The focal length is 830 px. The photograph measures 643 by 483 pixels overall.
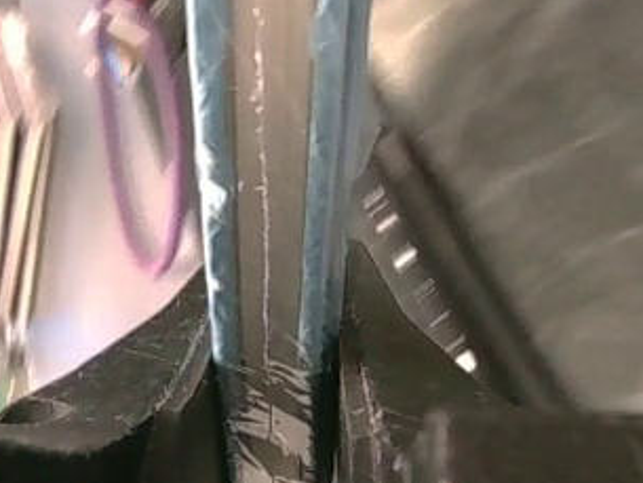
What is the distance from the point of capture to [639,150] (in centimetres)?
18.1

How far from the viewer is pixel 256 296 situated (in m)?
0.08

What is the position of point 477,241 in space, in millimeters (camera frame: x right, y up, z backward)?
(43, 0, -229)

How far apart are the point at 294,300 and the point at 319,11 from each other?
32 millimetres

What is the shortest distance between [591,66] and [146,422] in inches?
6.05

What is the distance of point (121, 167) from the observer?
486 millimetres

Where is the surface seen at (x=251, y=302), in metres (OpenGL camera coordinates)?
(-0.007, -0.006, -0.085)

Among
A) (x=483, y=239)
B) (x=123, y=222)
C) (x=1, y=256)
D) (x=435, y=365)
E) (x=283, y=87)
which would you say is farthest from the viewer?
(x=1, y=256)

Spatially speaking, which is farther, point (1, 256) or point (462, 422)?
point (1, 256)

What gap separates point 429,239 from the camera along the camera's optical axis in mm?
248

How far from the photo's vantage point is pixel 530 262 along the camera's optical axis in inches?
8.35

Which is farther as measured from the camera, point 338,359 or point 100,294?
point 100,294

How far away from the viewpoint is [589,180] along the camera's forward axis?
0.634ft

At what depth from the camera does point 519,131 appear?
21.2cm

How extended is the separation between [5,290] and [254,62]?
67.0cm

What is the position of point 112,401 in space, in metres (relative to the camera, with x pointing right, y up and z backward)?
(-0.019, -0.015, -0.079)

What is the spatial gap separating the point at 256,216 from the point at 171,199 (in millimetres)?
341

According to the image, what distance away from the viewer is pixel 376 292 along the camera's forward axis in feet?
0.38

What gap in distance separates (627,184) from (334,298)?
119mm

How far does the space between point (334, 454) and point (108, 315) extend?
44.3 centimetres

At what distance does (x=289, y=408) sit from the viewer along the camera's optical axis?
0.313ft

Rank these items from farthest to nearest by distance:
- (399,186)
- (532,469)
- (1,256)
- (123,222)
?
1. (1,256)
2. (123,222)
3. (399,186)
4. (532,469)

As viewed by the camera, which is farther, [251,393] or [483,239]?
[483,239]
